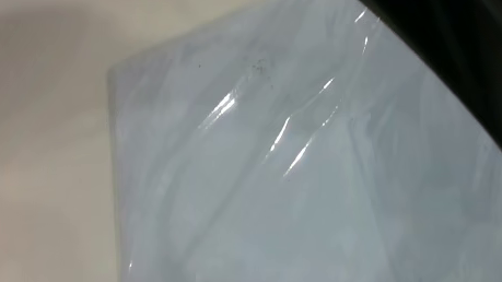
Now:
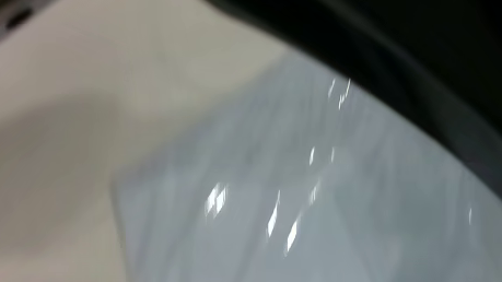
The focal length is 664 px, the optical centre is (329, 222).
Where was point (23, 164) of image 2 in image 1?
[5, 74]
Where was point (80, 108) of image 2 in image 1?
[78, 26]
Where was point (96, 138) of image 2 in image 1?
[92, 61]
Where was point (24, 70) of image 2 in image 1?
out of view
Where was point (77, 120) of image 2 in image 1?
[73, 38]
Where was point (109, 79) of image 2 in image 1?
[116, 1]
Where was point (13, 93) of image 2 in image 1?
out of view
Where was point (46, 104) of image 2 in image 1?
[41, 14]
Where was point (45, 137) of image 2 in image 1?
[34, 49]
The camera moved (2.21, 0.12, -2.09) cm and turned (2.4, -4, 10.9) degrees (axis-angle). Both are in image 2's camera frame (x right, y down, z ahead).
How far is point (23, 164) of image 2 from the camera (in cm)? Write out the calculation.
Same point in image 1: (5, 74)
Lens distortion: small
Without the rotation = (5, 74) rotated by (-2.4, 4, -10.9) degrees = (44, 164)
Shift in x = 44 - 23 = 21 px
Pixels from centre = 44 - 329 = -285 px
Depth = (focal length * move right - pixels from centre * move ahead) / shift = (664 * 2.21 - (-285) * (-2.09)) / 21 = (1467.44 - 595.65) / 21 = 871.79 / 21 = 41.5 cm
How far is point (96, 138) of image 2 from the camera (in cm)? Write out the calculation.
Same point in image 1: (92, 61)
Lens distortion: small
Without the rotation = (92, 61) rotated by (-2.4, 4, -10.9) degrees = (122, 135)
Shift in x = 122 - 96 = 26 px
Pixels from centre = 122 - 329 = -207 px
Depth = (focal length * move right - pixels from centre * move ahead) / shift = (664 * 2.21 - (-207) * (-2.09)) / 26 = (1467.44 - 432.63) / 26 = 1034.81 / 26 = 39.8 cm
